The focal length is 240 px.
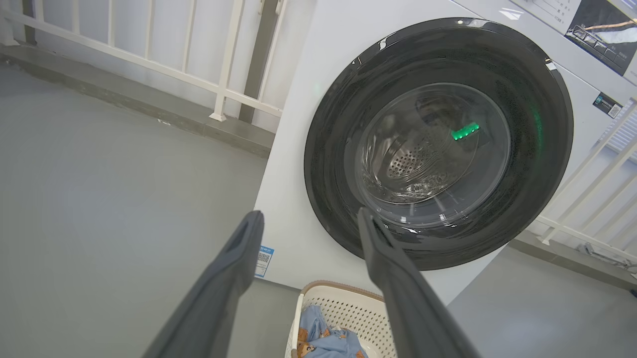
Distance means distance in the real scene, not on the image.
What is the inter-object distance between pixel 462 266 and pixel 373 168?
1.108 ft

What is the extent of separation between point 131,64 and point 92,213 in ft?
2.918

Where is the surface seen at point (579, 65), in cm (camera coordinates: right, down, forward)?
(42.5, -17.5, 38.2)

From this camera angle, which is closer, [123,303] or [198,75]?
[123,303]

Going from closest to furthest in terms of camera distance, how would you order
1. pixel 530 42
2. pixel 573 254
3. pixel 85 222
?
pixel 530 42 < pixel 85 222 < pixel 573 254

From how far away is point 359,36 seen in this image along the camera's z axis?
36.6cm

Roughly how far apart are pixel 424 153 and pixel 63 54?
1.683m

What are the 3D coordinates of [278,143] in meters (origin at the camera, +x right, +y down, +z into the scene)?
(-0.070, -0.052, 0.455)

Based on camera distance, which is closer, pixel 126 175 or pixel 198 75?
pixel 126 175

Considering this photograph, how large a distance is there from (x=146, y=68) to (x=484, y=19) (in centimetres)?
137.0

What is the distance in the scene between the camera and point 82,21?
40.73 inches

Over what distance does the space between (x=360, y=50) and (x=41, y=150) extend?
988 millimetres

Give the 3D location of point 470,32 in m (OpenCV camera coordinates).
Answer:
(0.211, -0.196, 0.338)

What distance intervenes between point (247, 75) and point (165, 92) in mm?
497

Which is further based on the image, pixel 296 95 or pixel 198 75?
pixel 198 75

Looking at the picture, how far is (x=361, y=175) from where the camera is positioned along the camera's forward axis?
48.4 centimetres

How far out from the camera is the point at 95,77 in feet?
3.669

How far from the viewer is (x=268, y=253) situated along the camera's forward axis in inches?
22.45

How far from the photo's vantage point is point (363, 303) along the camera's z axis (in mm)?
562

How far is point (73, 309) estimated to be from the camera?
43.2 centimetres

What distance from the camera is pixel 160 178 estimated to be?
823 millimetres

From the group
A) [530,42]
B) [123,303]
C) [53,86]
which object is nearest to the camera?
[530,42]

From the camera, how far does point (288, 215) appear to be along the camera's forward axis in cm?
52.0
